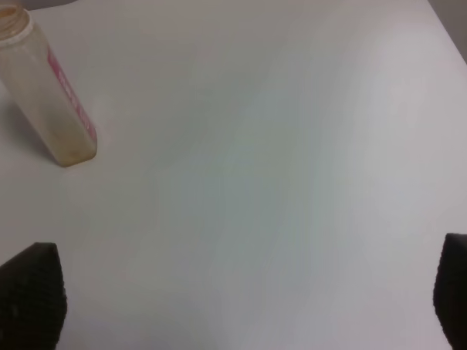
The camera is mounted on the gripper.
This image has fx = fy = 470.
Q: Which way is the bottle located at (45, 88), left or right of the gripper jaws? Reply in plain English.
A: To reach the bottle located at (45, 88), the hand has to go left.
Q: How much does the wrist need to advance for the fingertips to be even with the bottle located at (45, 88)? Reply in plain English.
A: Projected onto the approach axis, the distance from the fingertips to the bottle located at (45, 88) comes to 0.262 m.
